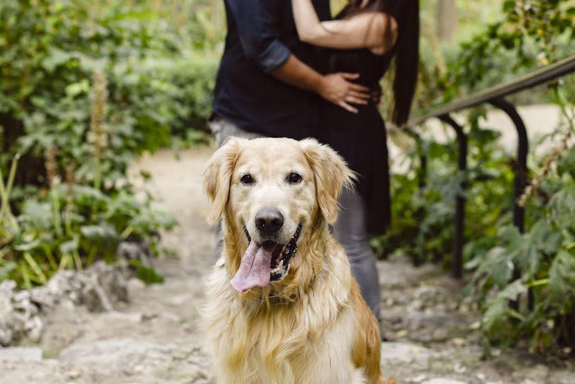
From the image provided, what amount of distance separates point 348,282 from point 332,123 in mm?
984

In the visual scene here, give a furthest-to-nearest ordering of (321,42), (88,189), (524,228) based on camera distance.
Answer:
(88,189) > (524,228) > (321,42)

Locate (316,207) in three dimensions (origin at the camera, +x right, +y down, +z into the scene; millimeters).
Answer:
(108, 56, 2373)

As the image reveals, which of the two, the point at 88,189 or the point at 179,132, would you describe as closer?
the point at 88,189

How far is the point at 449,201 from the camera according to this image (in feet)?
14.2

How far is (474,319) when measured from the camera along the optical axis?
384 cm

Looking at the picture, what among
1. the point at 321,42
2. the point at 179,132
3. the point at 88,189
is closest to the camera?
the point at 321,42

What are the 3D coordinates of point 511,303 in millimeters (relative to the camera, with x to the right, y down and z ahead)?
(1133, 563, 3207)

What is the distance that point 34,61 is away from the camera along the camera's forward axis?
482 cm

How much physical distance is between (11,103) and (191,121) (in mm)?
10390

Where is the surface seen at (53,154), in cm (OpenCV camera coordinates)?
(-168, -27, 455)

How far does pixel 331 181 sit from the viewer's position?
2.45m

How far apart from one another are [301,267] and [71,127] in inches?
130

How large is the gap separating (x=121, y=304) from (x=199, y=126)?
11.2 m

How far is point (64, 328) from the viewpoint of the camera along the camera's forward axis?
11.7ft

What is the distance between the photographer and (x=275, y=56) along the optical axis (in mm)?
2816

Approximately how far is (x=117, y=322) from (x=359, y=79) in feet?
6.72

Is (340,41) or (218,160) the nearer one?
(218,160)

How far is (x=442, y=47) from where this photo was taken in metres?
15.2

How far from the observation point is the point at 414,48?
10.4 ft

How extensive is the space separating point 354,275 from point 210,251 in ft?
10.8

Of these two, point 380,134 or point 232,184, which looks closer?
point 232,184

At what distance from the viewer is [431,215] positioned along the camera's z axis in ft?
15.6
